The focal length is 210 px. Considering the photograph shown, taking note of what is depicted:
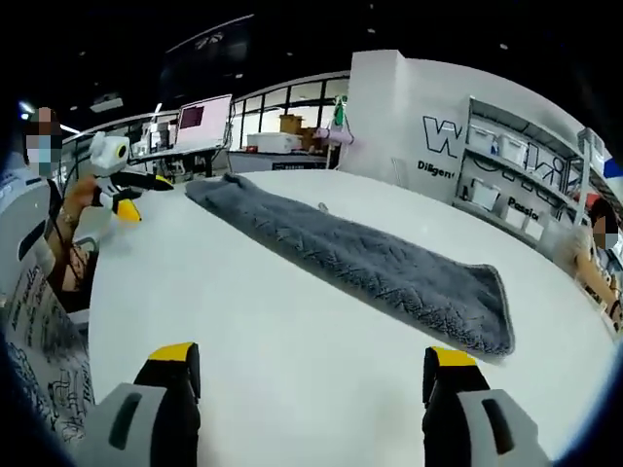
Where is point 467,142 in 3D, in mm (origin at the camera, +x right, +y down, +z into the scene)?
(1520, -1046, 1372)

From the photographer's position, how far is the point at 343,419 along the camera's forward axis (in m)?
0.095

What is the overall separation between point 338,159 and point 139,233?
286.5 cm

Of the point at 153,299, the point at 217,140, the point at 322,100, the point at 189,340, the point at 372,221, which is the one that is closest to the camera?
the point at 189,340

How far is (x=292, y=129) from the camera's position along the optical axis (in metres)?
2.576

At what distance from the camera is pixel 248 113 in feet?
15.726

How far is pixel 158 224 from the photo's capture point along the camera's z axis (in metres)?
0.308

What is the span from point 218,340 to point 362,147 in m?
2.895

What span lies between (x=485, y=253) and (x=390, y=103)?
2.646 m

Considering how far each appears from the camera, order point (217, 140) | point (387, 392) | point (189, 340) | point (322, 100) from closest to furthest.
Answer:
point (387, 392) < point (189, 340) < point (217, 140) < point (322, 100)

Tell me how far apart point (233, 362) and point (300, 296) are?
9.4 centimetres

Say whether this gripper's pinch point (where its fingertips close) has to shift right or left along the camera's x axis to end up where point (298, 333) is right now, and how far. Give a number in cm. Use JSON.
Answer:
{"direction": "left", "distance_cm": 2.3}

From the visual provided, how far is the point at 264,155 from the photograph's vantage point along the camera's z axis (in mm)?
2115

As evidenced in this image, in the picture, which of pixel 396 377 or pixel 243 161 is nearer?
pixel 396 377

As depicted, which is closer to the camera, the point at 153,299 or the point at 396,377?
the point at 396,377

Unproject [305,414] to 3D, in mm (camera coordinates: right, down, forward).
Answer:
(-4, 103, 98)

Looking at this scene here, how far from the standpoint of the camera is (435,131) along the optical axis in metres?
1.933

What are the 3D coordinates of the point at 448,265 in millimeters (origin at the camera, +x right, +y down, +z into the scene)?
(199, 23, 253)

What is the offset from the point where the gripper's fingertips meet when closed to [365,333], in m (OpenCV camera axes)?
(0.035, 0.017, 0.036)

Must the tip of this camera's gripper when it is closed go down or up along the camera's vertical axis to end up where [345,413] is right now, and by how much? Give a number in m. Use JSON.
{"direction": "down", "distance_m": 0.050}

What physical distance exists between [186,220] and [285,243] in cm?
21.9

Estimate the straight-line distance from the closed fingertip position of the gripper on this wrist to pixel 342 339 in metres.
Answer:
0.037

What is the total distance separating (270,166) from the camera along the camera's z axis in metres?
2.186

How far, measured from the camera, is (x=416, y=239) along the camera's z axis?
0.367m

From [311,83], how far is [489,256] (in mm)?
4548

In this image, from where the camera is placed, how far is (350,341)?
0.155 m

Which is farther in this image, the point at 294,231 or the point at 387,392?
the point at 294,231
